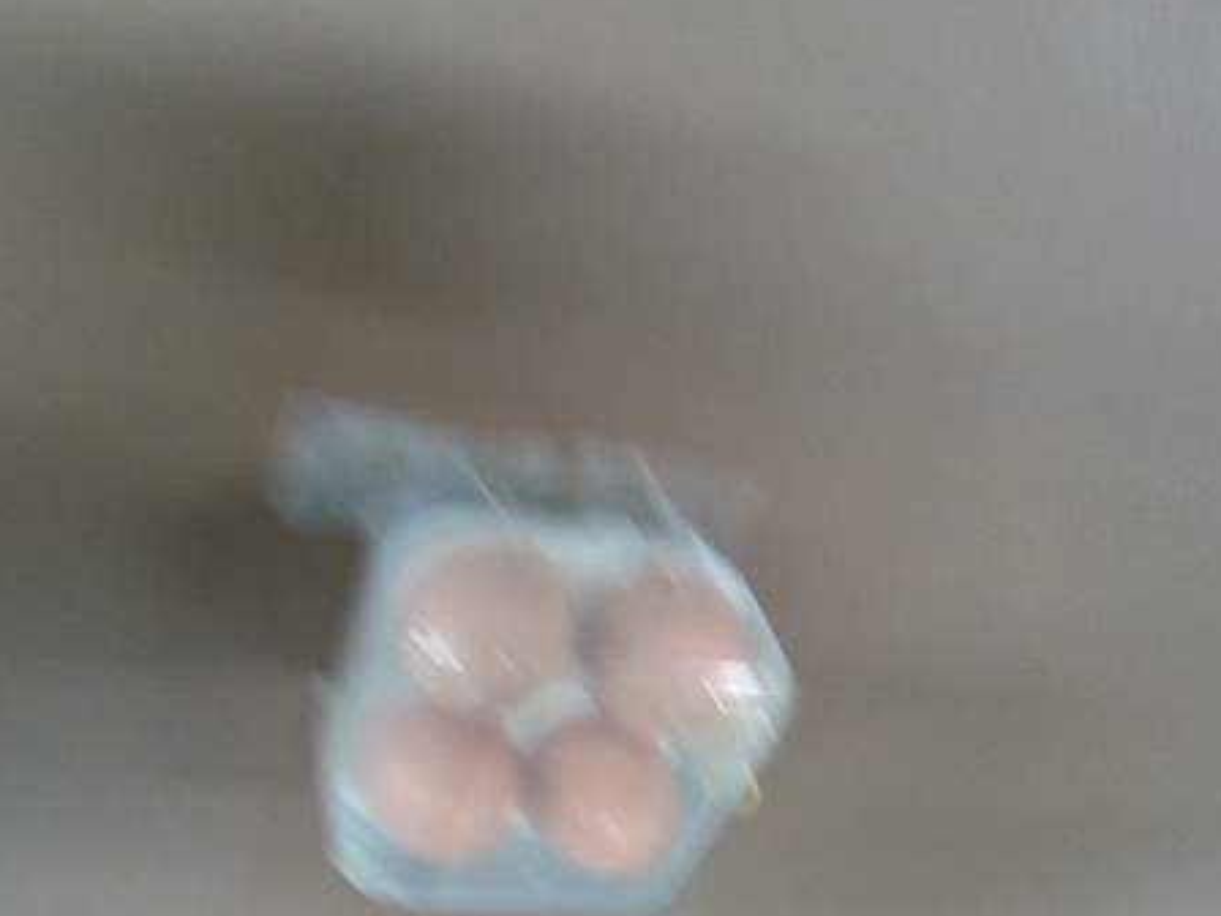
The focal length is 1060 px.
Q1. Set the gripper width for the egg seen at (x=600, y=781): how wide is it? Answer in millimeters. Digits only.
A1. 40

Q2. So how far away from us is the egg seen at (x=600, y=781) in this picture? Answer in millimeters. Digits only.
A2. 287

